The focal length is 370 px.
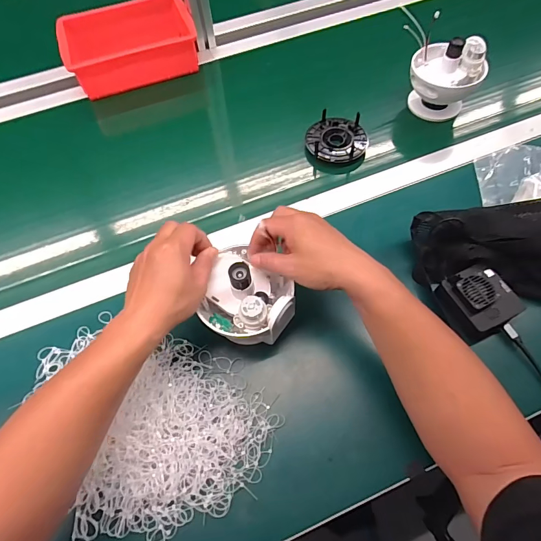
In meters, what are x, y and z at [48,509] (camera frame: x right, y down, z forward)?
(-0.178, 0.192, 0.293)

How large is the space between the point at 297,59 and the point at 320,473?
31.72 inches

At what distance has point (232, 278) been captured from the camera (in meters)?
0.39

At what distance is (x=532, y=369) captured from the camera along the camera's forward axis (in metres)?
0.43

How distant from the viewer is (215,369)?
45.1cm

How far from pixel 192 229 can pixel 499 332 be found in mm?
395

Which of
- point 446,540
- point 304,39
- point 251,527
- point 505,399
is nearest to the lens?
point 505,399

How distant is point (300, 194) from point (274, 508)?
44.0 centimetres

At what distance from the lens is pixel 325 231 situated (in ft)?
1.20

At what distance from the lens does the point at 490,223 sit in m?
0.46

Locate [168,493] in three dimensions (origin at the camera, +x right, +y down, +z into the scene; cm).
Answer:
(-10.7, 23.3, 38.2)

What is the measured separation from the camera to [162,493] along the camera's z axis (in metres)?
0.38

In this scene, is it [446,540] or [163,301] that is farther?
[446,540]

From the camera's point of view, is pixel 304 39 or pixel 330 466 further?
pixel 304 39

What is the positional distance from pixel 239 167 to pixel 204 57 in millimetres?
313

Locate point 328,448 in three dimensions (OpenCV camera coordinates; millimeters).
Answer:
(65, 198, 408)

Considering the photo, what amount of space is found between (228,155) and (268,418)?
0.76 m

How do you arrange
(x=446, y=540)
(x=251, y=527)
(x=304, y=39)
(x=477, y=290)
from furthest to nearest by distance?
(x=304, y=39), (x=446, y=540), (x=477, y=290), (x=251, y=527)

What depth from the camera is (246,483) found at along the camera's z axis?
0.40 metres

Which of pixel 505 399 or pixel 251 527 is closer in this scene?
pixel 505 399

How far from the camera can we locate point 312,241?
36.2 centimetres

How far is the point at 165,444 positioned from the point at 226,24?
2.622 ft

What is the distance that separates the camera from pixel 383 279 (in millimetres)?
355
